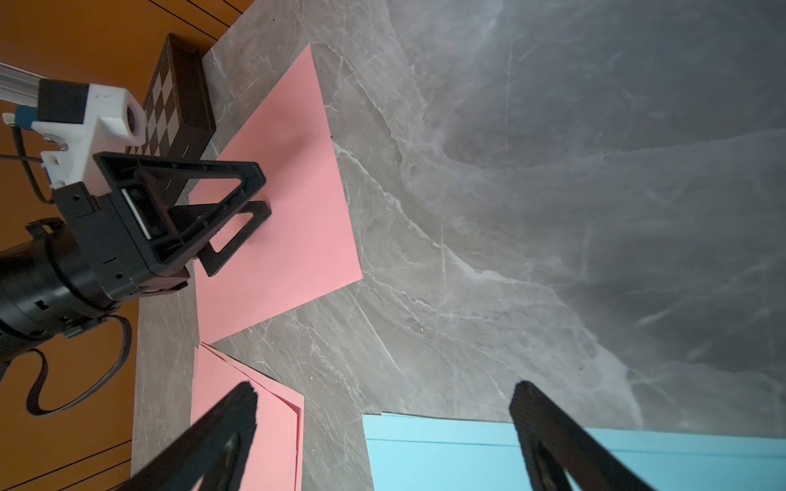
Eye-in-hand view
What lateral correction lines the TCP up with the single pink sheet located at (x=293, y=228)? Left: 0.086 meters.
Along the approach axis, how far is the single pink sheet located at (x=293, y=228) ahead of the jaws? ~0.170 meters.
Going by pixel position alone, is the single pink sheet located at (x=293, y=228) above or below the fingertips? Above.
